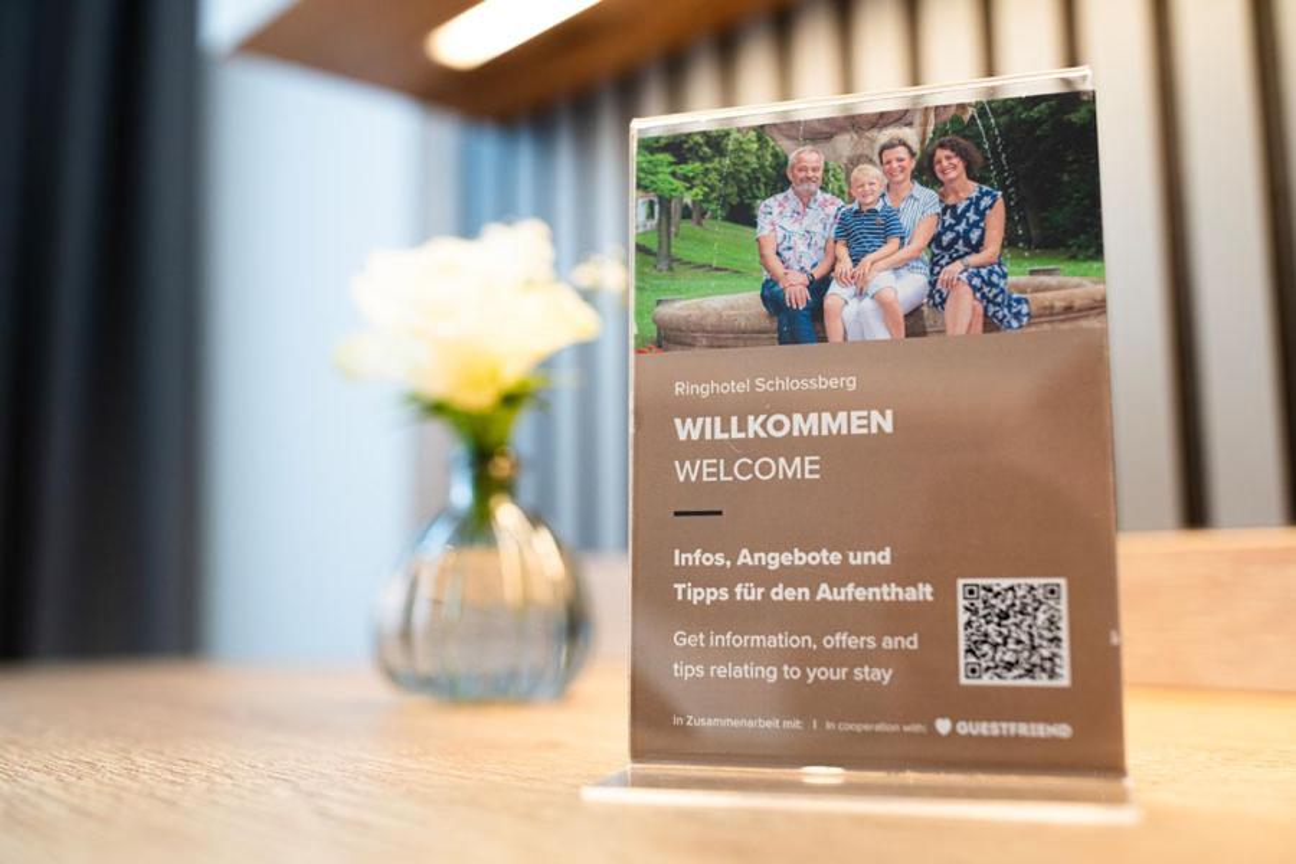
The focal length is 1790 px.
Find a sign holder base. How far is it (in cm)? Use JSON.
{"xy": [874, 794], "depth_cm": 46.3}
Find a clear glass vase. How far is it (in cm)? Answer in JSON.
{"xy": [484, 596], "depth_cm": 87.3}
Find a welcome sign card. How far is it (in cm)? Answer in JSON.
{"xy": [873, 434], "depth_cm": 49.2}
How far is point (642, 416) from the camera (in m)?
0.51
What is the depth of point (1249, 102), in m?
0.95
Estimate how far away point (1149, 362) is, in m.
1.00
